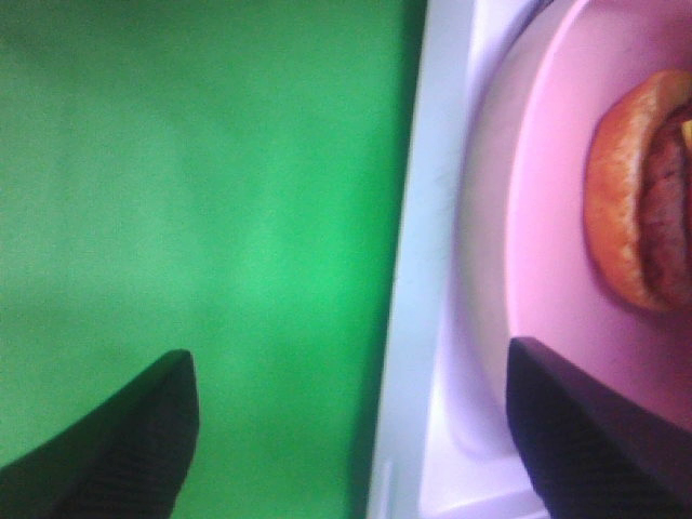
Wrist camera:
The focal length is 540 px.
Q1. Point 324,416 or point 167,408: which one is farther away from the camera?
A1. Point 324,416 is further away.

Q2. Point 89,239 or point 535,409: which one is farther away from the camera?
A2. Point 89,239 is further away.

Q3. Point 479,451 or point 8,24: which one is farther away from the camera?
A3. Point 479,451 is further away.

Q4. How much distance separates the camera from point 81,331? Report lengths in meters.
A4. Roughly 0.17 metres.

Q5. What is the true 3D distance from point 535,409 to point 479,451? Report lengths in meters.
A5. Roughly 0.13 metres.

